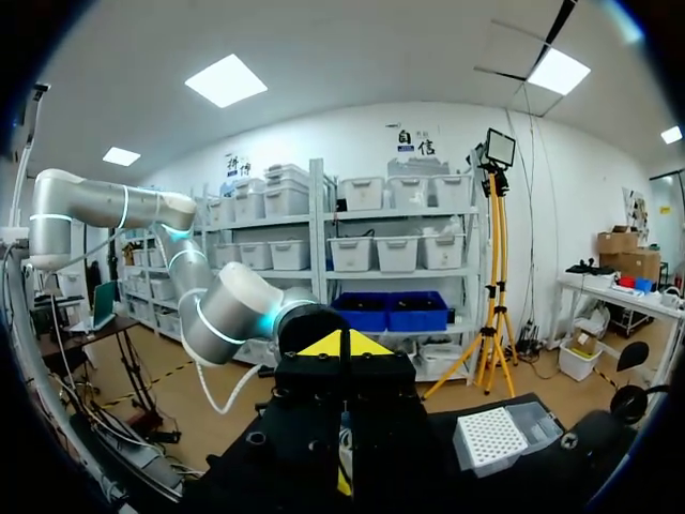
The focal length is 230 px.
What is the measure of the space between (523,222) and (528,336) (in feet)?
3.942

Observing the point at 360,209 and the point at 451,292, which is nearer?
the point at 360,209

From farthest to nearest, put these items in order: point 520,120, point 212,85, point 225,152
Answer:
point 225,152 → point 520,120 → point 212,85

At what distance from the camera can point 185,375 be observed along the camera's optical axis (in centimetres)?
147.1

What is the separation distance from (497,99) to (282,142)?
2440 millimetres

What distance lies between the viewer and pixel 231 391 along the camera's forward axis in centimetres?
140.5

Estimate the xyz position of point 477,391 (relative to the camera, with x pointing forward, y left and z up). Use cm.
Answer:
(127.5, -101.0, -108.9)

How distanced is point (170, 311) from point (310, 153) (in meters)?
2.655

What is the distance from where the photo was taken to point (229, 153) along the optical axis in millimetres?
2399

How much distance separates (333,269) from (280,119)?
1.904 m

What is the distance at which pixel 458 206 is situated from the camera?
1.412 m

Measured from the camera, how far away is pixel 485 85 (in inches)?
56.12

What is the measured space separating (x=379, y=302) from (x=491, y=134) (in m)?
1.567

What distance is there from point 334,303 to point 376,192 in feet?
2.997

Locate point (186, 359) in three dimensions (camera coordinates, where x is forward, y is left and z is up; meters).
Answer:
(1.756, 1.719, -1.167)

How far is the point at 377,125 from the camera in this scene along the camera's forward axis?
2025mm

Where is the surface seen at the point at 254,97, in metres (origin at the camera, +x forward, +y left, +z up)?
(1.756, 0.937, 1.536)

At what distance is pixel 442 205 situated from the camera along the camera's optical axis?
1.445m

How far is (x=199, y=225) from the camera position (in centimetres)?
194.2

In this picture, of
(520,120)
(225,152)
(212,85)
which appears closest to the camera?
(212,85)

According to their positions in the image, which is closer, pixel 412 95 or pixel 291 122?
pixel 412 95

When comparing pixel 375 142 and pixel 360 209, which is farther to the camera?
pixel 375 142

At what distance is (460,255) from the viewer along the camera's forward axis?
4.504 ft
